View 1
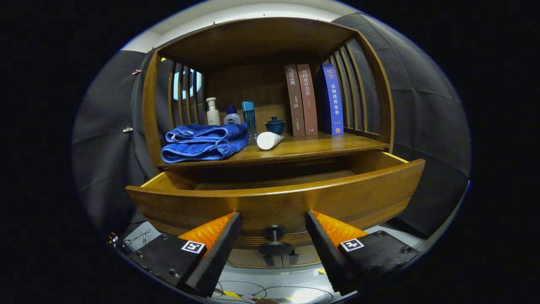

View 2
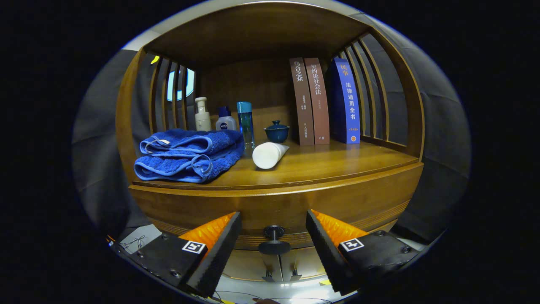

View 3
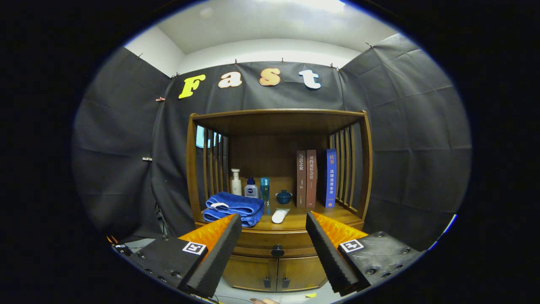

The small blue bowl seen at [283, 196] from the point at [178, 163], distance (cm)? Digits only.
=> 99
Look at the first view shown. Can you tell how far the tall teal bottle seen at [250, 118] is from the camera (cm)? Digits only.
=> 43
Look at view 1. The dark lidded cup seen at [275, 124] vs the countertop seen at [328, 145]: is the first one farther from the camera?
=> yes
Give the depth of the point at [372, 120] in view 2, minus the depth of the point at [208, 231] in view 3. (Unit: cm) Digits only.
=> 18
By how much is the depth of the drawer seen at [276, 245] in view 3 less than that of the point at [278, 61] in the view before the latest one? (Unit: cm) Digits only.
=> 8
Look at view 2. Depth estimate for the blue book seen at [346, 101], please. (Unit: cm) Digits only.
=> 27
